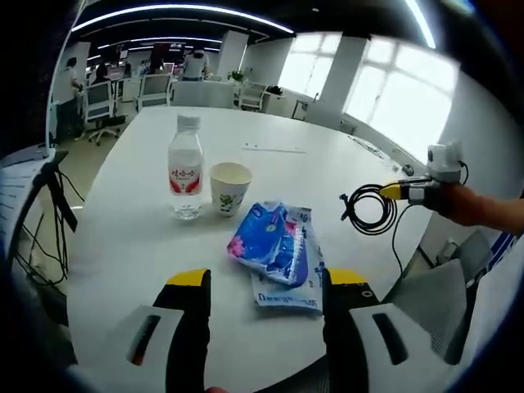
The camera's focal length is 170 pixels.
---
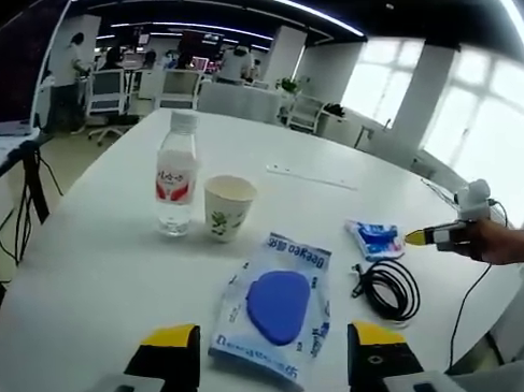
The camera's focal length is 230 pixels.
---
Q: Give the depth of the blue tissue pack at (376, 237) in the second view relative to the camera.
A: 0.44 m
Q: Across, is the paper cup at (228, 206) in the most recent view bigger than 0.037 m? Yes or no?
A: Yes
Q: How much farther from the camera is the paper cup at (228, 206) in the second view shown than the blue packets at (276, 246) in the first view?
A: 0.04 m
